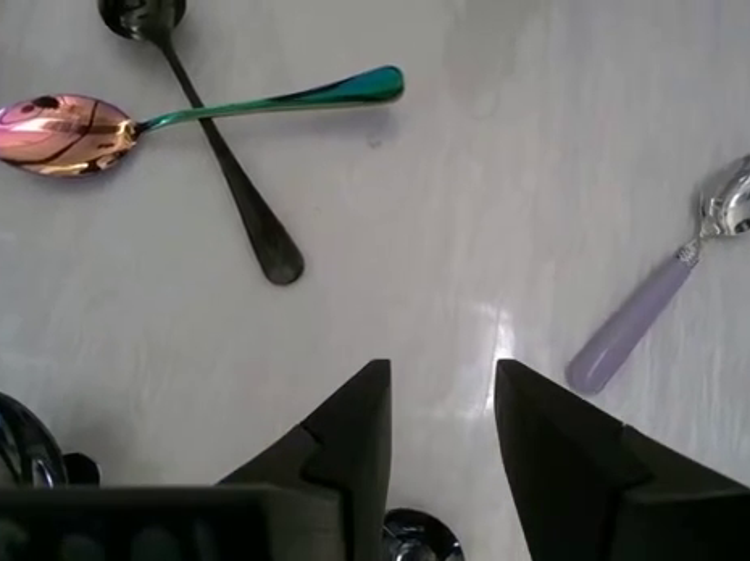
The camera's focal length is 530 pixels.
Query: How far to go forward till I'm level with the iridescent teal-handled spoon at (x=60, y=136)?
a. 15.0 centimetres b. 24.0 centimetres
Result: a. 15.0 centimetres
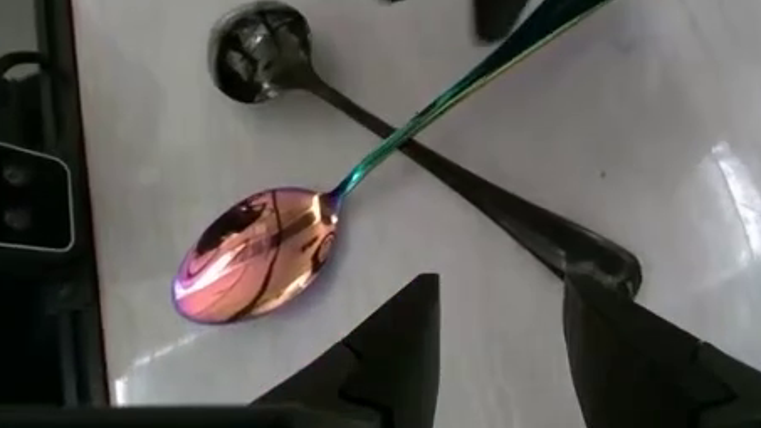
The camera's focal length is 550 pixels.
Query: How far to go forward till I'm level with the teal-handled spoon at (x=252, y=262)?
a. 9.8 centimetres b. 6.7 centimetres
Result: b. 6.7 centimetres
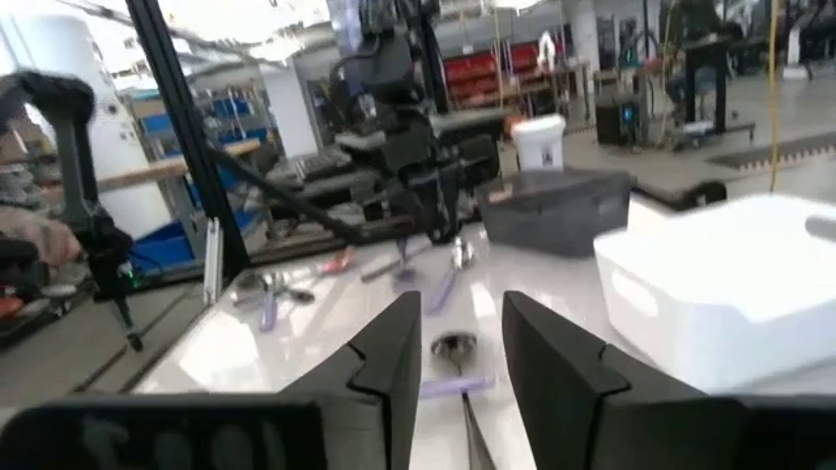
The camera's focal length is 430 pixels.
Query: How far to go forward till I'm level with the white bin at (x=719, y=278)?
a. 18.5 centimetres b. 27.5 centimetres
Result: b. 27.5 centimetres
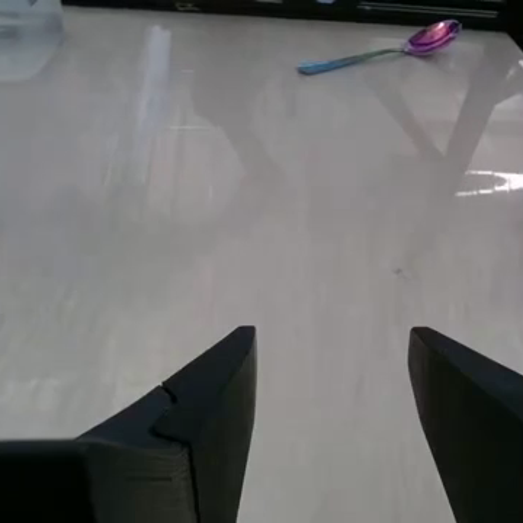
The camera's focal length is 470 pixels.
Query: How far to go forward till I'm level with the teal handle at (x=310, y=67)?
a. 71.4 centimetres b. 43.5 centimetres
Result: b. 43.5 centimetres
